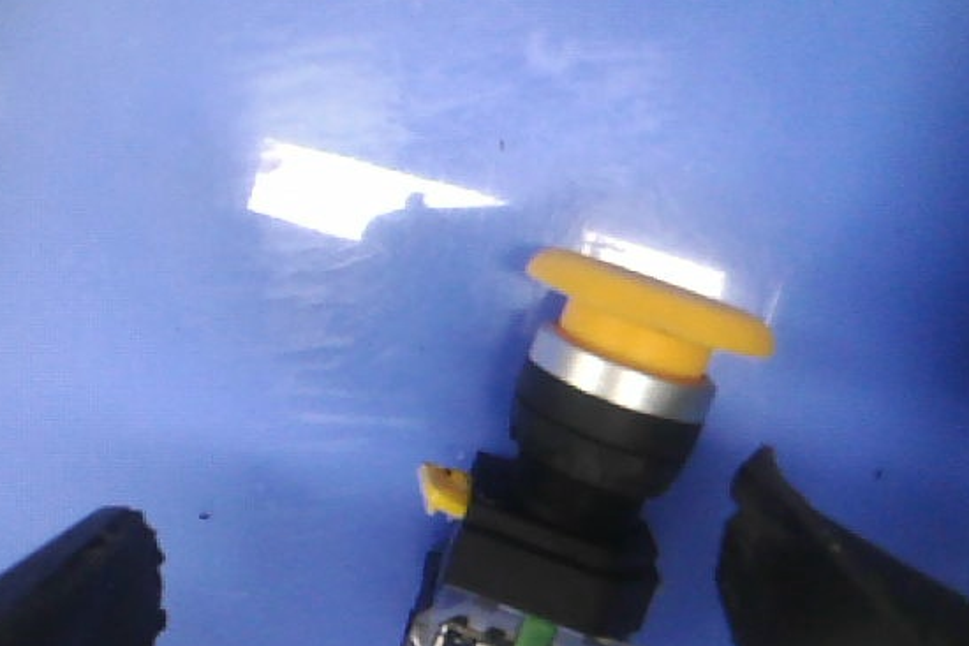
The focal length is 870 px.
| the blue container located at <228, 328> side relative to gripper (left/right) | left |
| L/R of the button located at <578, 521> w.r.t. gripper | right |
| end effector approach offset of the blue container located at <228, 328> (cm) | 5.5 |
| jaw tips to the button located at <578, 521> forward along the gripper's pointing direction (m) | 0.020 |
